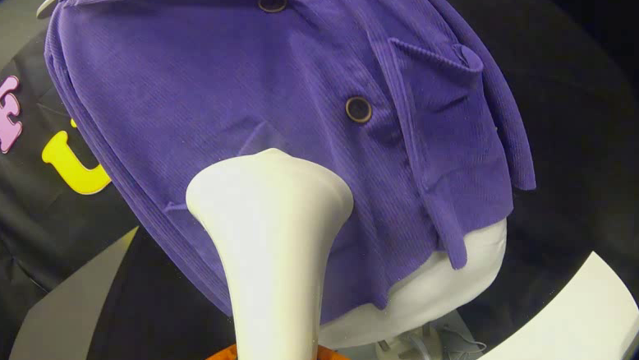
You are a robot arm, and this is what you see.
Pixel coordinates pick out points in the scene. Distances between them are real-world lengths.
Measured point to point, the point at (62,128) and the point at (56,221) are 39.1 centimeters apart.
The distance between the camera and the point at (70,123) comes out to 55.2 centimeters.
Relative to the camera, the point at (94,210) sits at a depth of 65.2 centimeters.
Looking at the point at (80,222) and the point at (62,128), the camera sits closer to the point at (62,128).
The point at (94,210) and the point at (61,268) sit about 37.8 centimeters from each other.
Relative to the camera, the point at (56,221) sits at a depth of 60.3 centimeters.
